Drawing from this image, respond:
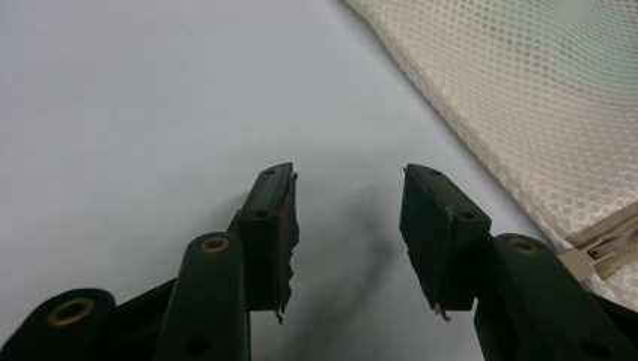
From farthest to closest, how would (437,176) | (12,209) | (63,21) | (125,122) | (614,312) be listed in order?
(63,21), (125,122), (12,209), (437,176), (614,312)

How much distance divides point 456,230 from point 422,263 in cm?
1.9

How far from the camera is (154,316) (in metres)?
0.065

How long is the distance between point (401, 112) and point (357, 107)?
2.0 cm

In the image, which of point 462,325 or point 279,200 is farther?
point 462,325

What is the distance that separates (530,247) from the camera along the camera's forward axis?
69mm

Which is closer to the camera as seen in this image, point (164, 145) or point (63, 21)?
point (164, 145)

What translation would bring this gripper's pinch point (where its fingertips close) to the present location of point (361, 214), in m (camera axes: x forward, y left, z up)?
(0.011, -0.006, -0.011)

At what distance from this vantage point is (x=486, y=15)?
0.168 metres

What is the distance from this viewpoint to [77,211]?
0.118 m

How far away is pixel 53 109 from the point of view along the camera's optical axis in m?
0.139

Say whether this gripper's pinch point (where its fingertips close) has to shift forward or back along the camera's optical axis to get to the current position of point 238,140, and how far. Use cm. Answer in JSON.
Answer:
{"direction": "forward", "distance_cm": 2.4}

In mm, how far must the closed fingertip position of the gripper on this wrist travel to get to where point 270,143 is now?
42

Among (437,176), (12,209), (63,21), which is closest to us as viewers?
(437,176)

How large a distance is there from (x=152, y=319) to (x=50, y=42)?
164 mm

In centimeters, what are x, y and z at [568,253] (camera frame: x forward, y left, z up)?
(11.5, -8.9, -2.6)

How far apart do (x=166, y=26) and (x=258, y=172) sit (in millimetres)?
101

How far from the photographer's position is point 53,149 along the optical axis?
0.130 meters

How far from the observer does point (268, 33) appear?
167 mm

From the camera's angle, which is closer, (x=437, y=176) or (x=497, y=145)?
(x=437, y=176)

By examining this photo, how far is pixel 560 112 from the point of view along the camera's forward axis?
0.149m

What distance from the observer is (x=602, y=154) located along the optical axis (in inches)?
5.41

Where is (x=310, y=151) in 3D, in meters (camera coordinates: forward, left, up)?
(0.135, 0.004, 0.012)

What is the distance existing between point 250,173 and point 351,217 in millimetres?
43

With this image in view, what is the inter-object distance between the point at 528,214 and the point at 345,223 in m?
0.071

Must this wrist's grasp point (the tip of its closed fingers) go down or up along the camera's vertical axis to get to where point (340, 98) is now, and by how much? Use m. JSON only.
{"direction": "up", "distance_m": 0.039}

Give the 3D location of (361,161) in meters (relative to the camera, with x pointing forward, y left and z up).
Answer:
(0.133, -0.017, 0.008)
